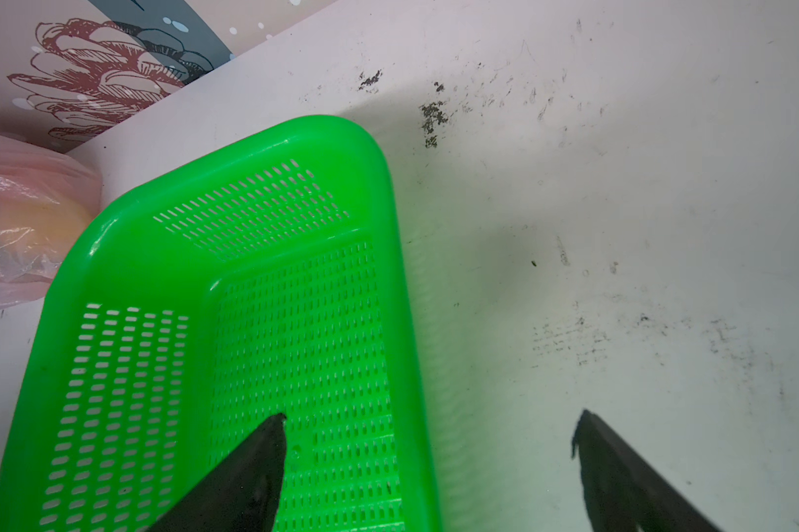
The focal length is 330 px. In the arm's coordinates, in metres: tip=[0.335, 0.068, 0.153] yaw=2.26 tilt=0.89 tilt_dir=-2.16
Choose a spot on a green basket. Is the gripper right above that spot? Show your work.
Green basket: at (247, 156)
Going straight down, the gripper lands at: (500, 401)
Gap right in the picture ≈ -0.143 m
Gap up in the picture ≈ 0.144 m
Picture right, in the arm's axes = (cos(yaw), sin(yaw)) = (cos(2.26), sin(2.26)) = (-0.636, 0.772)
Picture up, in the arm's axes = (-sin(yaw), cos(yaw)) = (-0.772, -0.636)
Move = gap right × picture right + gap up × picture up = -0.143 × (-0.636, 0.772) + 0.144 × (-0.772, -0.636) = (-0.020, -0.202) m
New position = tip + move = (0.335, 0.068) + (-0.020, -0.202) = (0.315, -0.134) m
Length of the move = √((-0.020)² + (-0.202)²) = 0.203 m
Lined up (within 0.02 m)? 0.203 ≥ 0.02, so no
